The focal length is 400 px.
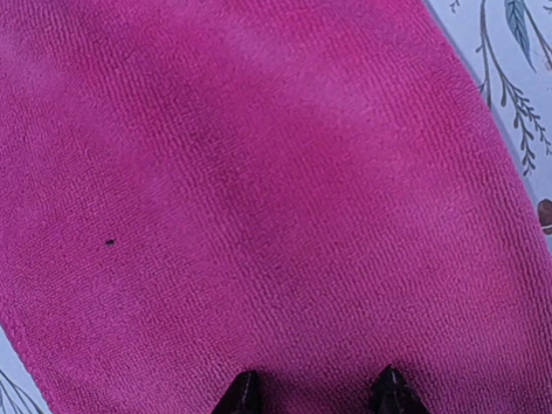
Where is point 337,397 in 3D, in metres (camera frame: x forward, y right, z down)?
(0.097, 0.015, 0.051)

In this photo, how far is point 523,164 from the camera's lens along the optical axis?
94 millimetres

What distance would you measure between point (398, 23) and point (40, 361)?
13.7 cm

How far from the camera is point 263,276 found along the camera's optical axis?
0.095m

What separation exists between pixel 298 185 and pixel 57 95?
0.068 meters

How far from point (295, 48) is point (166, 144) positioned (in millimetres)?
39

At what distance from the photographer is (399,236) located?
0.093 m

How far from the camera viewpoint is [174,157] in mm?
94

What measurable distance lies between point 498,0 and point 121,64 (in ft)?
0.348

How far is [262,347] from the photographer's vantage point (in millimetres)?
96

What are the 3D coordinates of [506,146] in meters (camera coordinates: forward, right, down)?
(0.094, 0.062, -0.016)

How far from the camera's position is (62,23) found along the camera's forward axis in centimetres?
9.1

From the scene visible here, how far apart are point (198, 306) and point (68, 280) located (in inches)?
1.45

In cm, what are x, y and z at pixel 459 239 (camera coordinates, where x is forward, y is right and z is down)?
(9.2, 4.6, 0.8)

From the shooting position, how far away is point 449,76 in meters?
0.090

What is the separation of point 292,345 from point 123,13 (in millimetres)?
96

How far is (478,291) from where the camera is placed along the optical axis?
3.64 inches

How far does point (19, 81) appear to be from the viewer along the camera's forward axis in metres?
0.093
